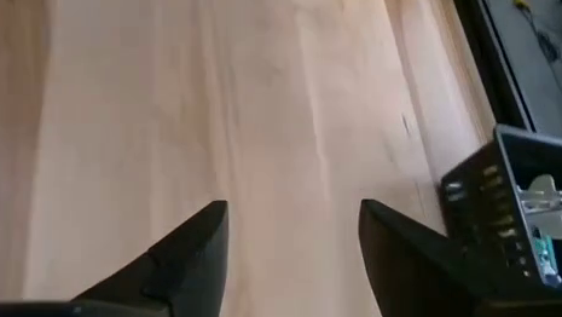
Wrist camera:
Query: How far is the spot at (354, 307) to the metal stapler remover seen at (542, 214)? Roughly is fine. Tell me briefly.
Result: Around 0.12 meters.
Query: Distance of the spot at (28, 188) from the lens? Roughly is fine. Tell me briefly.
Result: Estimated at 0.14 meters.
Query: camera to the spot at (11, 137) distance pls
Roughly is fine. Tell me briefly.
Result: 0.14 meters from the camera.
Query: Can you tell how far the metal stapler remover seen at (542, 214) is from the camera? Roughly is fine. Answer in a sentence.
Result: Its depth is about 0.23 meters.
